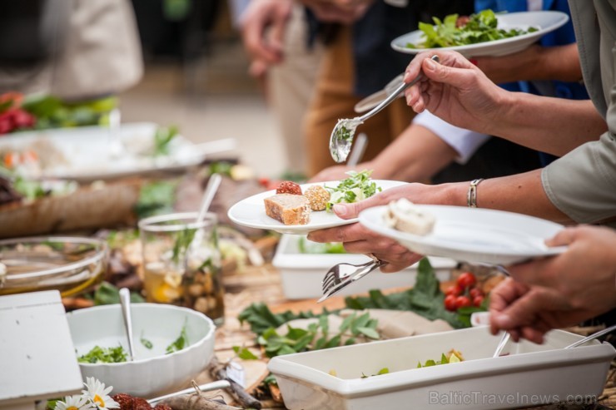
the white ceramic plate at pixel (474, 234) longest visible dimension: 0.2 meters.
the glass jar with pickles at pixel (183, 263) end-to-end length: 0.2 meters.
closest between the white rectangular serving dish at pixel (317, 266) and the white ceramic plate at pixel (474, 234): The white ceramic plate.
